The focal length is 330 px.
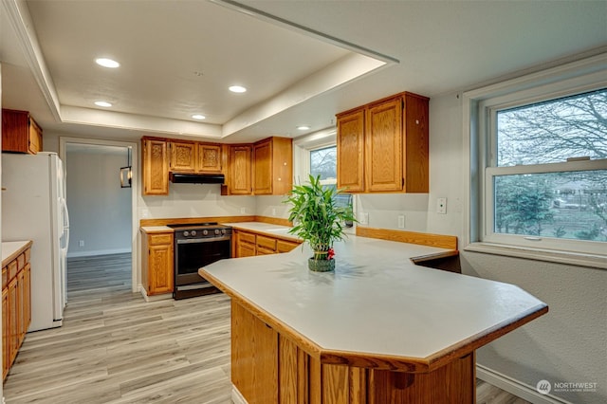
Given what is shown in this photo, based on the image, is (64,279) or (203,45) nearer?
(203,45)

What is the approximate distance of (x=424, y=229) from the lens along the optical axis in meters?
2.86

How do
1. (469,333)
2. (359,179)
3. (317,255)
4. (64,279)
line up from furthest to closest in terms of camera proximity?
(64,279) → (359,179) → (317,255) → (469,333)

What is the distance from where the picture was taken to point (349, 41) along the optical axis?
1771mm

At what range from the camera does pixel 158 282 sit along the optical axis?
4.13 m

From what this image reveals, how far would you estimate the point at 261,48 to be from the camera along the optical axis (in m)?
2.22

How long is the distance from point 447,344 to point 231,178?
14.1 feet

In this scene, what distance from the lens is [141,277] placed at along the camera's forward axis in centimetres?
455

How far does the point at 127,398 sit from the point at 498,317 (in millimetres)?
2230

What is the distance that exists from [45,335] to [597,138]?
15.2 ft

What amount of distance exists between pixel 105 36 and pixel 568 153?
2996 millimetres

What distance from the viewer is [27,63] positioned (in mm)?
1970

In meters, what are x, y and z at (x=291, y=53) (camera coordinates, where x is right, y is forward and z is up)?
(-0.08, 2.29, 1.02)

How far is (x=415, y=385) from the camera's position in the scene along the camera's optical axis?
1.31m

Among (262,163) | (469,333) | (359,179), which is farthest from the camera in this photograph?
(262,163)

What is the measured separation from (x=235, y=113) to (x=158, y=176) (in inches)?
57.1

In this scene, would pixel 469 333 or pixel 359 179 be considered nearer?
pixel 469 333

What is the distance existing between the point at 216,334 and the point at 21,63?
252cm

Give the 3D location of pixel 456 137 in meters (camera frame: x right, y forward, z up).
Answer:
(1.20, 2.62, 0.50)

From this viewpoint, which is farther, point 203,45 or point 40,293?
point 40,293

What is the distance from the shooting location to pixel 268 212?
16.6 feet

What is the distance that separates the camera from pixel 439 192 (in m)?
2.75

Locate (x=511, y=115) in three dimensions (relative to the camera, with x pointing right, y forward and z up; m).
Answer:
(1.52, 2.44, 0.63)
